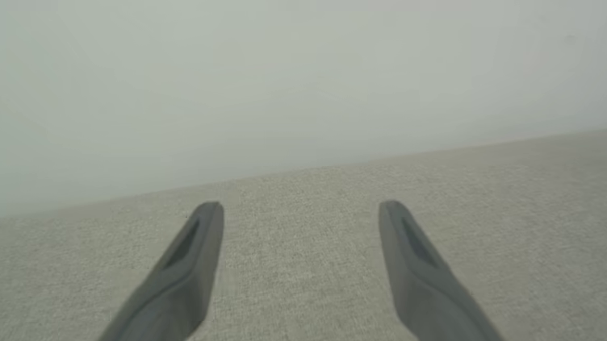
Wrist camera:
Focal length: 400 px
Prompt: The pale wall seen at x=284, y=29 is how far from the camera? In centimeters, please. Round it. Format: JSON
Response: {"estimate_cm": 46}

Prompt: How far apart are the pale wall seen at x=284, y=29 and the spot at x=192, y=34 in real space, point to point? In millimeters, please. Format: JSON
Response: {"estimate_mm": 102}

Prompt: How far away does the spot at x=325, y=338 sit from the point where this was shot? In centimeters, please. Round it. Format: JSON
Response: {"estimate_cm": 18}

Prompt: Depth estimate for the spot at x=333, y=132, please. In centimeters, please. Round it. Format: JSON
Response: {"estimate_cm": 53}

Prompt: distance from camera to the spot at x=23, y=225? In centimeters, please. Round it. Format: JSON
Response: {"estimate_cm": 31}

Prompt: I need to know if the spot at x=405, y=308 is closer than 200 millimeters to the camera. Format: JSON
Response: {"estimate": true}

